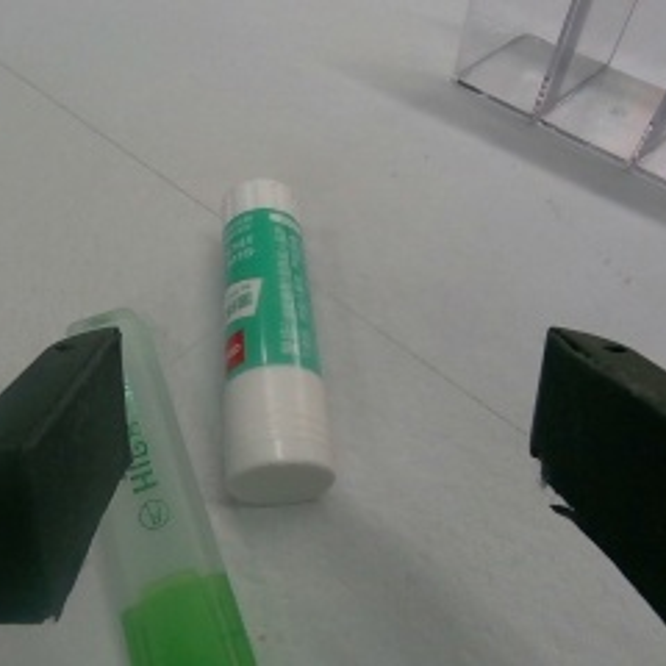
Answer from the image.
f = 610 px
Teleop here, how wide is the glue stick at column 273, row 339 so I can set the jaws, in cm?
2.4 cm
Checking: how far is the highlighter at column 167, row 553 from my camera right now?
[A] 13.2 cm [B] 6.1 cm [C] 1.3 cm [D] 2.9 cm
[A]
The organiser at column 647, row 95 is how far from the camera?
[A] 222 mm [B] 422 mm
[A]
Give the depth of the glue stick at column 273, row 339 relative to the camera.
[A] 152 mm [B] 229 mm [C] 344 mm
[A]
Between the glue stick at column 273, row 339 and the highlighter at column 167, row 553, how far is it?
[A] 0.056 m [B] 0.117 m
[A]
